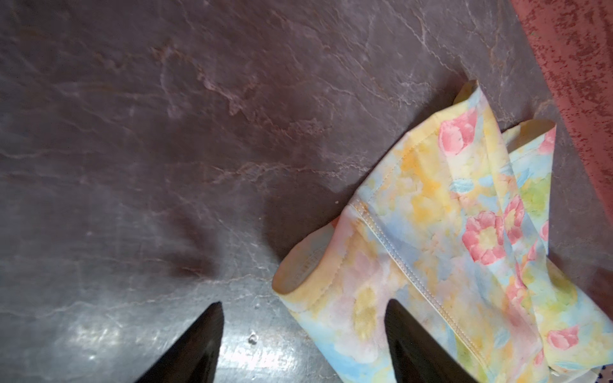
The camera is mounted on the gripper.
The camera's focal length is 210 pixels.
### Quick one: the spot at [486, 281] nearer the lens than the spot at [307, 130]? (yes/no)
No.

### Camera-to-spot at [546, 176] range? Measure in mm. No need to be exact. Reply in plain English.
Its depth is about 225 mm.

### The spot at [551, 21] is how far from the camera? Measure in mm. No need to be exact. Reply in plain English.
Around 212 mm.

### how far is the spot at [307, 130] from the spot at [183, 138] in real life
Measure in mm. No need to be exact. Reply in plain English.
I'd say 62 mm.

